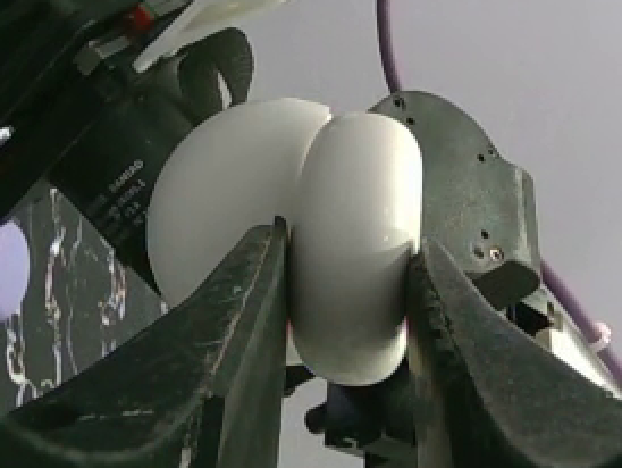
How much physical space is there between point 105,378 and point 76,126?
19.6cm

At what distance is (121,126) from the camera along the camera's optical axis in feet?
0.915

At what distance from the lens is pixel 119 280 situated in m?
0.647

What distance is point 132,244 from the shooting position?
296mm

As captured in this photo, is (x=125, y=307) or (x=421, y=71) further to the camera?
(x=421, y=71)

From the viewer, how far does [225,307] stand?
4.26 inches

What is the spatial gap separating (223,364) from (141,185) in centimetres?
20.1

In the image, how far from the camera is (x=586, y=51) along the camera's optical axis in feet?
2.705

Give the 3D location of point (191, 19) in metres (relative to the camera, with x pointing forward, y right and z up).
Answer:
(0.260, -0.035, 0.064)

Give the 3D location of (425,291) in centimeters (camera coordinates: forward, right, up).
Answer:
(12.0, 1.5, -0.8)

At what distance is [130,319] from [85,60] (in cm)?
44.0

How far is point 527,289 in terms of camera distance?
0.266m

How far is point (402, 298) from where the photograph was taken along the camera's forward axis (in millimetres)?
142

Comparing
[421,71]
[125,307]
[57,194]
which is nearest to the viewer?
[57,194]

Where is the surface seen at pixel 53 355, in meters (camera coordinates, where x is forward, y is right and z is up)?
(0.536, -0.149, -0.069)

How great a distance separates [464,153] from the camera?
10.00 inches

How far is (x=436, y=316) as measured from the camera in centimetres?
10.8

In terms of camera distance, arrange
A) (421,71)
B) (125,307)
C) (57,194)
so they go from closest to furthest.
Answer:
(57,194), (125,307), (421,71)

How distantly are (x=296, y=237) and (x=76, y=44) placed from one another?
0.136m

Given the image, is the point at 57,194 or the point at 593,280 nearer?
the point at 57,194

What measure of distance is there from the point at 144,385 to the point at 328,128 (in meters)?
0.074
